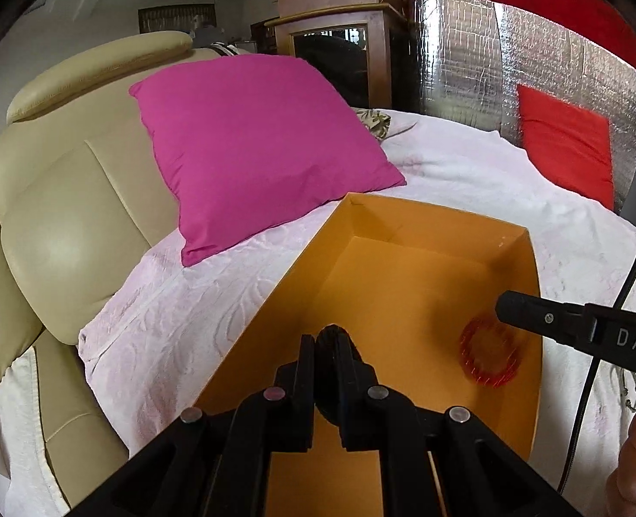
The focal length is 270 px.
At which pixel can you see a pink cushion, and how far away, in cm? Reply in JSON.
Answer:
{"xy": [259, 150], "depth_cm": 32.9}

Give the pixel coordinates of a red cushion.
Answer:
(566,141)

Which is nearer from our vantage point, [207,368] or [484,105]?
[207,368]

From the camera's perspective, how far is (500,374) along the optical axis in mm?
155

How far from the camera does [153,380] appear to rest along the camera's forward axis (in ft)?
0.689

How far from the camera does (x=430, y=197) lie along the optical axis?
1.358 ft

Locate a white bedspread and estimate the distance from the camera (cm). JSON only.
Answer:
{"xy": [190, 314], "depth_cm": 26.7}

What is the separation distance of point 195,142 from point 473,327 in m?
0.382

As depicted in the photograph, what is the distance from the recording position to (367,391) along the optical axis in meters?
0.080

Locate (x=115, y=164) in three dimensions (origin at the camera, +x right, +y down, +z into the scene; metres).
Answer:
(-0.323, -0.155, 0.314)

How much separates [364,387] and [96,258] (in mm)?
404

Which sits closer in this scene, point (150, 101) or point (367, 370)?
point (367, 370)

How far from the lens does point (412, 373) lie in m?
0.184

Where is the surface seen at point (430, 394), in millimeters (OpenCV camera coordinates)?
(86, 102, 168)

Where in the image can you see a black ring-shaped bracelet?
(332,333)

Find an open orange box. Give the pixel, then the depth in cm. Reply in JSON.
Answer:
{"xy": [441, 219], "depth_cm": 25.2}

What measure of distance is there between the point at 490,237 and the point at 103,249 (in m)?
0.499

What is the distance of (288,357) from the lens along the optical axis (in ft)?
0.714

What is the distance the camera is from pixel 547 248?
0.917 ft

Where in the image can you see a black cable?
(631, 271)

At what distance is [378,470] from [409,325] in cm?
12.6

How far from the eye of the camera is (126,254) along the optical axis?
0.320m

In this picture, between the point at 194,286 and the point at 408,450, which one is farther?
the point at 194,286
